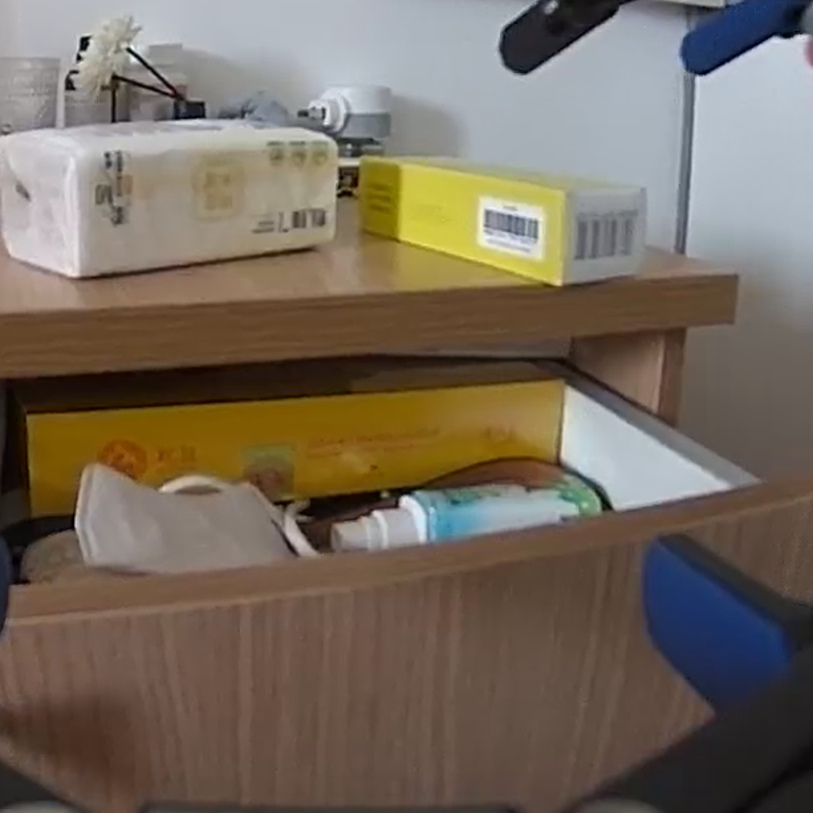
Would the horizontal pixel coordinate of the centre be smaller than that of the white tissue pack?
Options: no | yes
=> no
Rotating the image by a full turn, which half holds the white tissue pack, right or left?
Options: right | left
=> left
